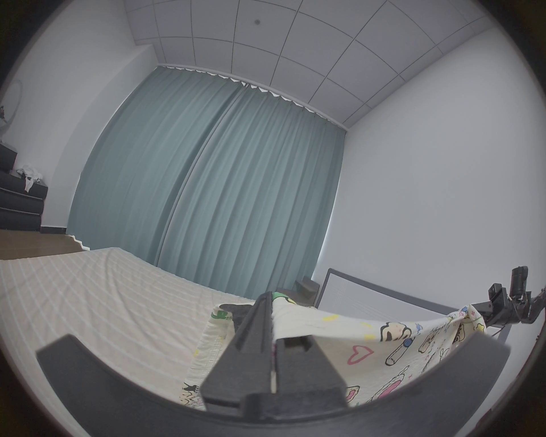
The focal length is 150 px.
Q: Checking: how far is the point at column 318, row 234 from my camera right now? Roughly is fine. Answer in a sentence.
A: From where the picture was taken, the point at column 318, row 234 is about 1.7 metres away.
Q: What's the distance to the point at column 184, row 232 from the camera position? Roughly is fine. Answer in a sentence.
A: From the viewpoint of this photo, the point at column 184, row 232 is 1.3 metres away.
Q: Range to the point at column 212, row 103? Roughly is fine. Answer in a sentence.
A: From where the picture was taken, the point at column 212, row 103 is about 1.5 metres away.
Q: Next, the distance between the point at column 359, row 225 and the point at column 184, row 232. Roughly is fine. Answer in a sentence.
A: A string stretched from the point at column 359, row 225 to the point at column 184, row 232 would measure 1.7 metres.
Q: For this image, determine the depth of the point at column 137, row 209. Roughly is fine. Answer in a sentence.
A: The camera is separated from the point at column 137, row 209 by 1.2 metres.
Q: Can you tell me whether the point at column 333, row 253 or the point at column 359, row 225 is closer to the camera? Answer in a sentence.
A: Comparing how far the point at column 333, row 253 and the point at column 359, row 225 are from the camera, the nearer is the point at column 359, row 225.
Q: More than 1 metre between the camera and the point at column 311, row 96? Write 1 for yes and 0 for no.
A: 1
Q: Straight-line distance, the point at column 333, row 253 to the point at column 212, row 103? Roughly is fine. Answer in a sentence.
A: The distance from the point at column 333, row 253 to the point at column 212, row 103 is 2.3 metres.
